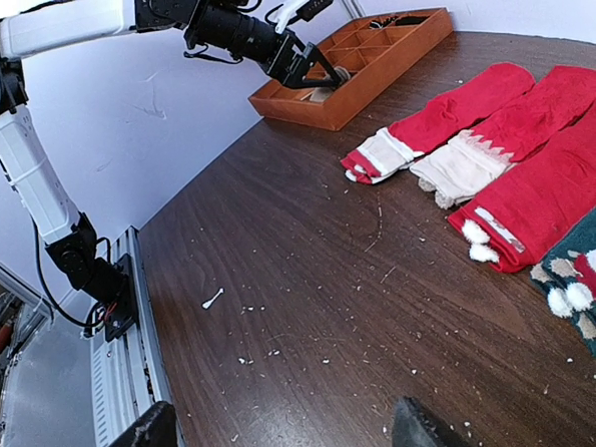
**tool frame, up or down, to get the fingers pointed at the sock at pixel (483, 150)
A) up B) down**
A

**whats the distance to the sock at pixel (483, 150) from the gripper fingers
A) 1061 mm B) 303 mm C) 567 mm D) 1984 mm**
B

